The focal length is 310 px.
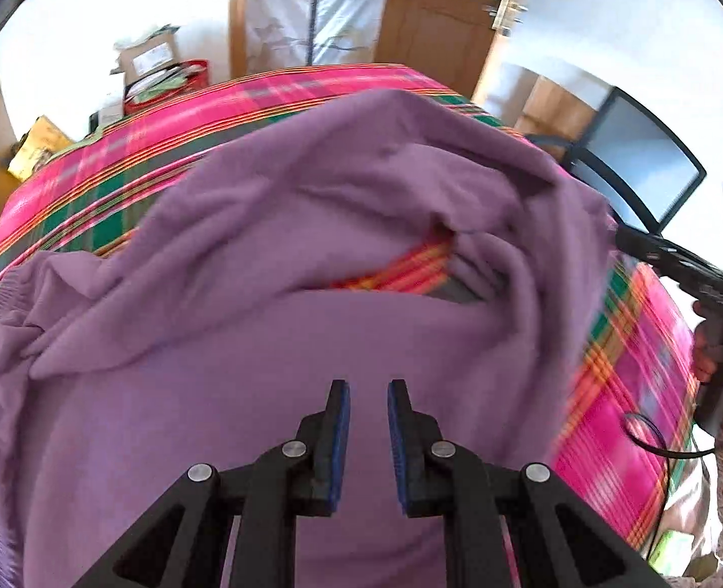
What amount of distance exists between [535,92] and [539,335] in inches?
48.18

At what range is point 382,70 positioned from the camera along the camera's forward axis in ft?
1.495

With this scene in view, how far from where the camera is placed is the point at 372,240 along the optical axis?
7.85 inches

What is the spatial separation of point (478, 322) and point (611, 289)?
19.2 centimetres

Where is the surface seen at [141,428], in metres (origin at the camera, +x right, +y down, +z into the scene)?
(-0.118, 0.070, 0.123)

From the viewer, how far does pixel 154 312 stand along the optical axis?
0.146m

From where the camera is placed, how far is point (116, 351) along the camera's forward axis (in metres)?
0.136

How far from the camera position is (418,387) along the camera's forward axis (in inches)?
5.99

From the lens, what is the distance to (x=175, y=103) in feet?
1.055

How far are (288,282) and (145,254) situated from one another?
0.088 meters

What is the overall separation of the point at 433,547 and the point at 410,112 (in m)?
0.301

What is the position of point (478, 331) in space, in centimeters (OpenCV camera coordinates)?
(6.9, 2.2, 17.1)

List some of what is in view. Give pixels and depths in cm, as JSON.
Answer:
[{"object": "purple garment", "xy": [283, 275], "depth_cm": 17.0}, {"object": "red basket", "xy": [166, 79], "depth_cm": 66.4}]

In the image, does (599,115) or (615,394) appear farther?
(599,115)

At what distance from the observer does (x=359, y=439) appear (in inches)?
5.31

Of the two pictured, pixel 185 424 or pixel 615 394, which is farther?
pixel 615 394

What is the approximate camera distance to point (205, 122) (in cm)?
29.0

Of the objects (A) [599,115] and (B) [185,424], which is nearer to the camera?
(B) [185,424]
